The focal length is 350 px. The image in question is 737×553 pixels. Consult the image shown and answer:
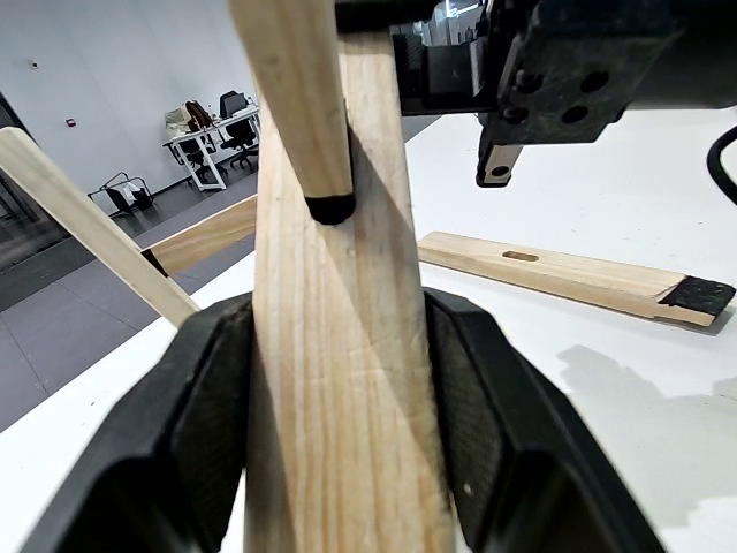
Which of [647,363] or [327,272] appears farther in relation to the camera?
[647,363]

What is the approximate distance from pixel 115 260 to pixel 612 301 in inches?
13.95

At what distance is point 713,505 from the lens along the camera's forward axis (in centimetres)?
15.4

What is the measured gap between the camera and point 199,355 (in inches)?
2.51

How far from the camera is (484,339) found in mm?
65

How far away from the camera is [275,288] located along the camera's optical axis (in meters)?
0.084

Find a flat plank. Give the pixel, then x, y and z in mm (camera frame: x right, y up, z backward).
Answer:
[347,404], at (-4, -25, -74)

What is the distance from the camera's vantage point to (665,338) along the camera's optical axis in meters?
0.233

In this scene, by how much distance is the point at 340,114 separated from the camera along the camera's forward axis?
0.204 feet

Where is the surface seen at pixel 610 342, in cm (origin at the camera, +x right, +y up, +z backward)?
(17.1, -3.7, -24.4)

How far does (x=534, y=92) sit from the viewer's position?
9.8cm

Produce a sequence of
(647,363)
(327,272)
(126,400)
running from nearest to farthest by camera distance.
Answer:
(126,400) → (327,272) → (647,363)

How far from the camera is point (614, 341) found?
0.244 meters

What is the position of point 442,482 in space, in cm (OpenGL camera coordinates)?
(1.5, -3.8, -6.9)

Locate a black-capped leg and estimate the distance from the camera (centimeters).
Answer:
(303,105), 5.9 centimeters

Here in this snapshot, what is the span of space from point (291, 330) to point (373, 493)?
3.8 centimetres

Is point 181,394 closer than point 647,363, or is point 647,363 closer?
point 181,394

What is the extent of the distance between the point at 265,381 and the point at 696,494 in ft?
0.683

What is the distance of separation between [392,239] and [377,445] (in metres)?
0.046
